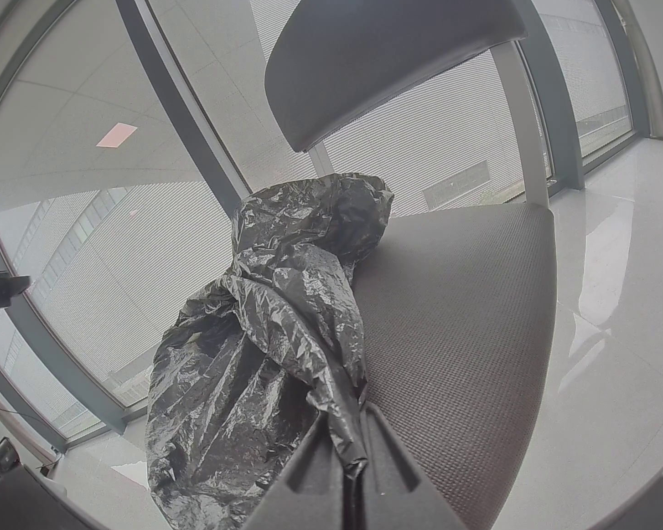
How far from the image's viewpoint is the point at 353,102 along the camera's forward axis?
274 mm

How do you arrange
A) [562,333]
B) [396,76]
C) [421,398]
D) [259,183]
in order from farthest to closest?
[259,183] → [562,333] → [396,76] → [421,398]

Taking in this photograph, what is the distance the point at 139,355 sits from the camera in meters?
0.97

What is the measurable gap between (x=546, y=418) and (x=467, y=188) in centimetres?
90.2

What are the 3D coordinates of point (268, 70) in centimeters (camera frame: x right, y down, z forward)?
(-11.1, -33.5, 33.8)

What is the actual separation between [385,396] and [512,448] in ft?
0.19

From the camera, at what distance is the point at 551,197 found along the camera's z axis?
2.870 feet

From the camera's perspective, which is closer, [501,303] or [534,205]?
[501,303]

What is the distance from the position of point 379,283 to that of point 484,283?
0.08 meters

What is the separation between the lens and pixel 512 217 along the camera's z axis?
0.18 meters

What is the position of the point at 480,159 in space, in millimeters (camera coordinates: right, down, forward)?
(637, -470, 871)

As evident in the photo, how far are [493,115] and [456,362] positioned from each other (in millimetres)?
1197

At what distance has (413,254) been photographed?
201 mm

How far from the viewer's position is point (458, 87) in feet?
2.48

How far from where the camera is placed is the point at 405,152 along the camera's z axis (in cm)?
83.7

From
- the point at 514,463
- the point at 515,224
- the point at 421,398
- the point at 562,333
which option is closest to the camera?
the point at 514,463

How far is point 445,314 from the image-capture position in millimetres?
126

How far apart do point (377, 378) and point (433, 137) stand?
3.240 ft

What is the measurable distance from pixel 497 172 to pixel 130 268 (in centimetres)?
167.2

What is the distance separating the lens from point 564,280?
0.52 metres

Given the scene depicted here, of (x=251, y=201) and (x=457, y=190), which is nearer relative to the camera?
(x=251, y=201)

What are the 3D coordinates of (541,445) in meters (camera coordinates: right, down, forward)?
(0.386, 0.330, 0.262)

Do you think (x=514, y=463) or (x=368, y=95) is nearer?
(x=514, y=463)
